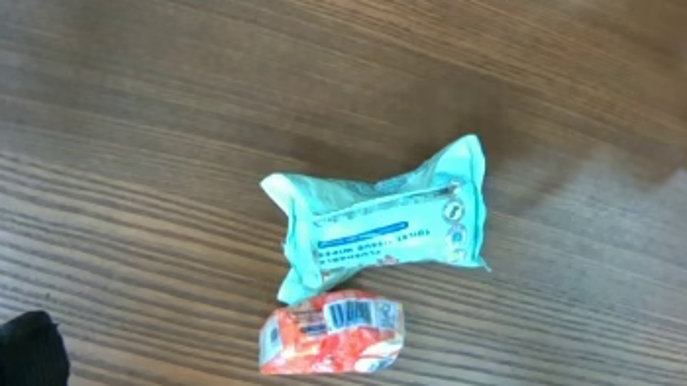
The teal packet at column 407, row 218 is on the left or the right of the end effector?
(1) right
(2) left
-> 1
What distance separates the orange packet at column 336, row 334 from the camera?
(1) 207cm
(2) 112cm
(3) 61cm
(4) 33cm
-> 4
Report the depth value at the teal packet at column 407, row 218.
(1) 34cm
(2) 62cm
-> 1
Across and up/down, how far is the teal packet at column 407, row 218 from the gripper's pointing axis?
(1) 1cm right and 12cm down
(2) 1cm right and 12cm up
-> 1
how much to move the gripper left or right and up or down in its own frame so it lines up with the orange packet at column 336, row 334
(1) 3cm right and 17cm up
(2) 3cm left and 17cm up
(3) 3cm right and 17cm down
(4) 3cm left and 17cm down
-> 4
